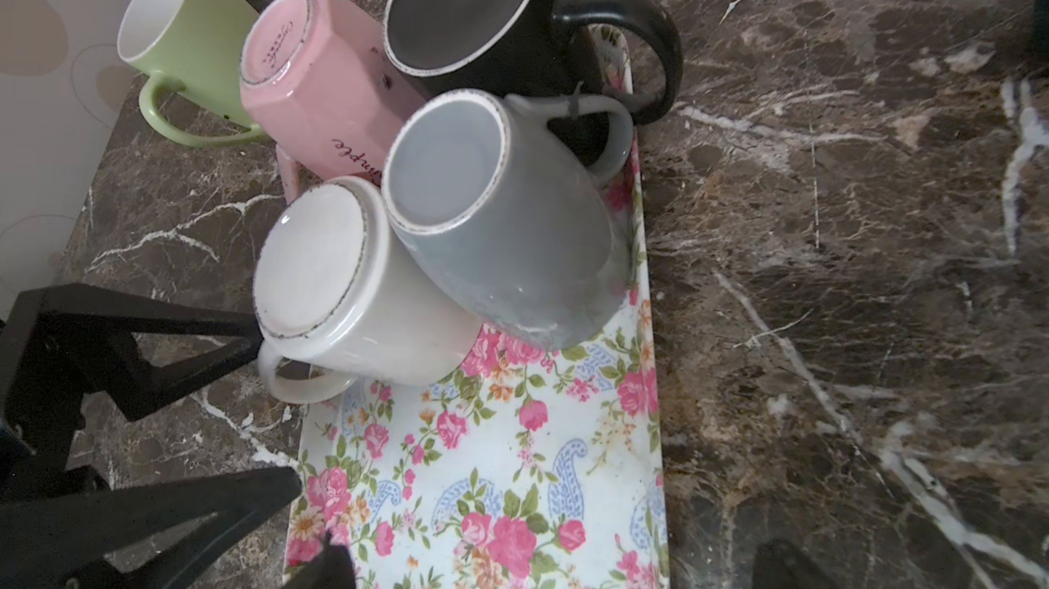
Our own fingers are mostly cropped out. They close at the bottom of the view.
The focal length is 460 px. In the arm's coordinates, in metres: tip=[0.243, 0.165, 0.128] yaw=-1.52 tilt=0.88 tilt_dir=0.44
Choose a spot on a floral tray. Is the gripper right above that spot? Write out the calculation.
Floral tray: pixel (484, 484)
Where the gripper would land: (659, 519)
Offset right in the picture ≈ -0.091 m
Offset up in the picture ≈ 0.012 m
Picture right, in the arm's axes = (cos(yaw), sin(yaw)) = (cos(-1.52), sin(-1.52)) = (0.051, -0.999)
Picture up, in the arm's axes = (-sin(yaw), cos(yaw)) = (0.999, 0.051)
Move = offset right · picture right + offset up · picture up = -0.091 · (0.051, -0.999) + 0.012 · (0.999, 0.051) = (0.007, 0.092) m
New position = tip + move = (0.243, 0.165) + (0.007, 0.092) = (0.250, 0.257) m
Length of the move = √(0.007² + 0.092²) = 0.092 m
Lined up (within 0.02 m)? 0.092 ≥ 0.02, so no
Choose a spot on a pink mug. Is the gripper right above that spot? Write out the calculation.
Pink mug: pixel (330, 99)
Where the gripper would land: (659, 519)
Offset right in the picture ≈ -0.114 m
Offset up in the picture ≈ 0.164 m
Picture right, in the arm's axes = (cos(yaw), sin(yaw)) = (cos(-1.52), sin(-1.52)) = (0.051, -0.999)
Picture up, in the arm's axes = (-sin(yaw), cos(yaw)) = (0.999, 0.051)
Move = offset right · picture right + offset up · picture up = -0.114 · (0.051, -0.999) + 0.164 · (0.999, 0.051) = (0.158, 0.122) m
New position = tip + move = (0.243, 0.165) + (0.158, 0.122) = (0.401, 0.287) m
Length of the move = √(0.158² + 0.122²) = 0.200 m
Lined up (within 0.02 m)? 0.200 ≥ 0.02, so no
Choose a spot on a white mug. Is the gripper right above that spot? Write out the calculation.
White mug: pixel (352, 312)
Where the gripper would land: (659, 519)
Offset right in the picture ≈ -0.107 m
Offset up in the picture ≈ 0.078 m
Picture right, in the arm's axes = (cos(yaw), sin(yaw)) = (cos(-1.52), sin(-1.52)) = (0.051, -0.999)
Picture up, in the arm's axes = (-sin(yaw), cos(yaw)) = (0.999, 0.051)
Move = offset right · picture right + offset up · picture up = -0.107 · (0.051, -0.999) + 0.078 · (0.999, 0.051) = (0.072, 0.111) m
New position = tip + move = (0.243, 0.165) + (0.072, 0.111) = (0.315, 0.276) m
Length of the move = √(0.072² + 0.111²) = 0.132 m
Lined up (within 0.02 m)? 0.132 ≥ 0.02, so no
